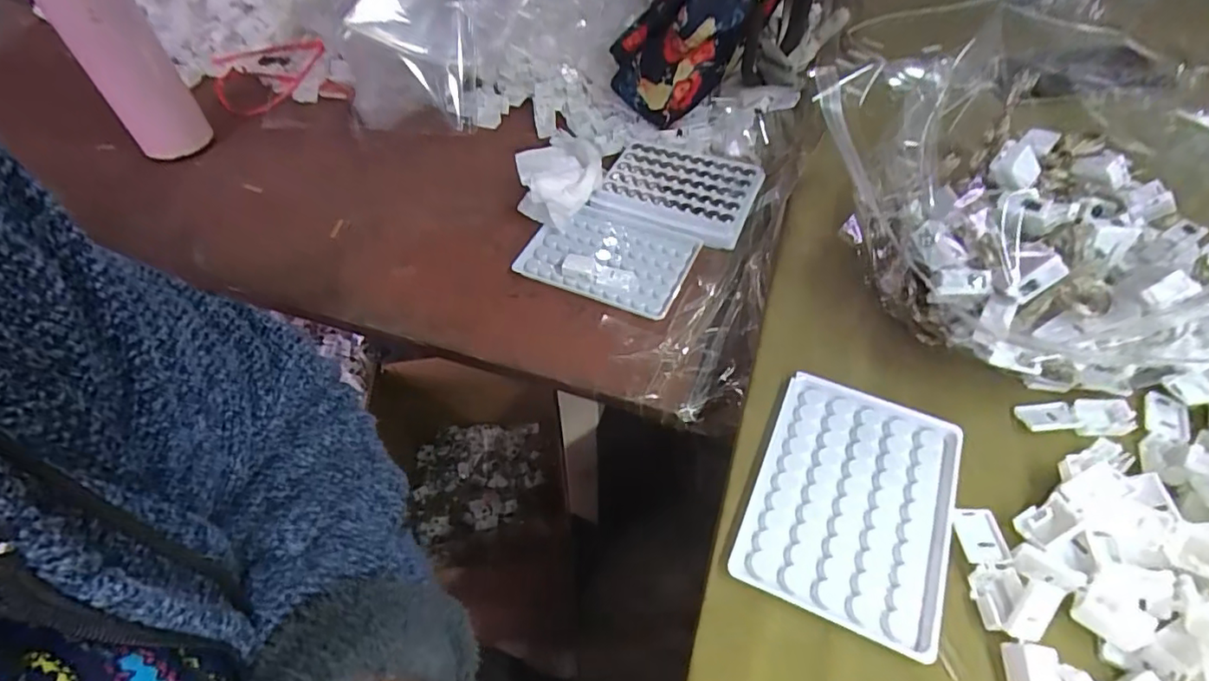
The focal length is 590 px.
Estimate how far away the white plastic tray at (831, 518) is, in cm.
30.6
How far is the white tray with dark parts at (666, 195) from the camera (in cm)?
50.4
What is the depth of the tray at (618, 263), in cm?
47.4
